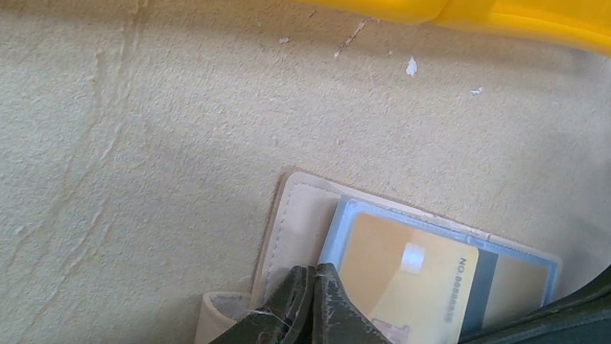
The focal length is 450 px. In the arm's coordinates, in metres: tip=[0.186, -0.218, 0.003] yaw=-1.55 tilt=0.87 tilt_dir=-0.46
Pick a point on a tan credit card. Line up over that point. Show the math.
Tan credit card: pixel (405, 268)
Where the gripper would land: (303, 271)
Error right in the picture ≈ 0.041 m
Error up in the picture ≈ -0.003 m
Picture right, in the arm's axes = (cos(yaw), sin(yaw)) = (cos(-1.55), sin(-1.55)) = (0.021, -1.000)
Picture up, in the arm's axes = (-sin(yaw), cos(yaw)) = (1.000, 0.021)
Move = error right × picture right + error up × picture up = 0.041 × (0.021, -1.000) + (-0.003) × (1.000, 0.021) = (-0.002, -0.041) m
New position = tip + move = (0.186, -0.218) + (-0.002, -0.041) = (0.184, -0.259) m
Length of the move = √((-0.002)² + (-0.041)²) = 0.041 m
Lined up before the move (within 0.02 m)? 0.041 ≥ 0.02, so no
